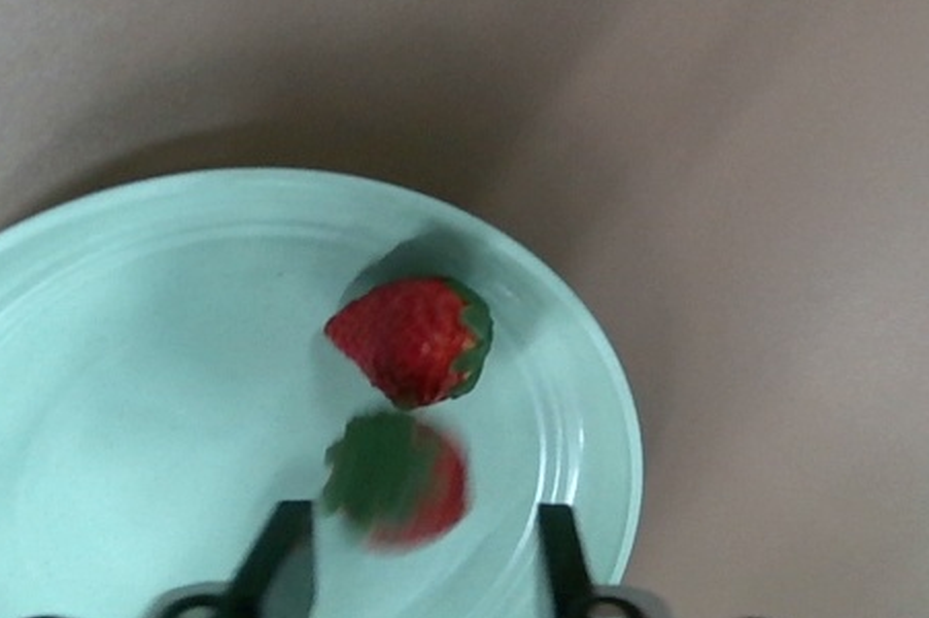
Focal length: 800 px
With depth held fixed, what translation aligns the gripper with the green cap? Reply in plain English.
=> Translate 10 mm right and 41 mm up.
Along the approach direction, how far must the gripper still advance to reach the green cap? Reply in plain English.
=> Estimated 22 mm.
